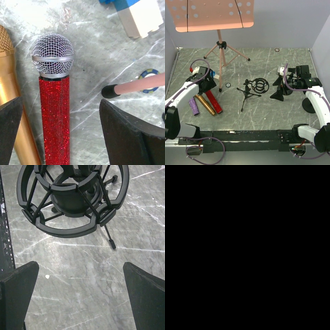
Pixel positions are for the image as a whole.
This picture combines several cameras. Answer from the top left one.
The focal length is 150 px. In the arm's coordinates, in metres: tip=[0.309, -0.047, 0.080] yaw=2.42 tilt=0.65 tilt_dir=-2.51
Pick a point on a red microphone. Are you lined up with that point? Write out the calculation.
Red microphone: at (55, 113)
Where the gripper would land, going straight down: (58, 92)
Offset right in the image ≈ -0.004 m
Offset up in the image ≈ -0.029 m
Image right, in the arm's axes = (cos(yaw), sin(yaw)) = (cos(2.42), sin(2.42)) = (-0.751, 0.661)
Image up, in the arm's axes = (-sin(yaw), cos(yaw)) = (-0.661, -0.751)
Move = offset right × image right + offset up × image up = -0.004 × (-0.751, 0.661) + (-0.029) × (-0.661, -0.751) = (0.022, 0.019) m
Goal = tip + move = (0.309, -0.047) + (0.022, 0.019) = (0.331, -0.028) m
Distance to move = √(0.022² + 0.019²) = 0.029 m
Lined up (within 0.02 m)? 0.029 ≥ 0.02, so no
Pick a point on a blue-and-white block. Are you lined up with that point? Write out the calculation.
Blue-and-white block: at (138, 15)
Where the gripper would land, going straight down: (58, 92)
Offset right in the image ≈ 0.096 m
Offset up in the image ≈ 0.088 m
Image right, in the arm's axes = (cos(yaw), sin(yaw)) = (cos(2.42), sin(2.42)) = (-0.751, 0.661)
Image up, in the arm's axes = (-sin(yaw), cos(yaw)) = (-0.661, -0.751)
Move = offset right × image right + offset up × image up = 0.096 × (-0.751, 0.661) + 0.088 × (-0.661, -0.751) = (-0.130, -0.003) m
Goal = tip + move = (0.309, -0.047) + (-0.130, -0.003) = (0.179, -0.050) m
Distance to move = √((-0.130)² + (-0.003)²) = 0.130 m
Lined up (within 0.02 m)? 0.130 ≥ 0.02, so no
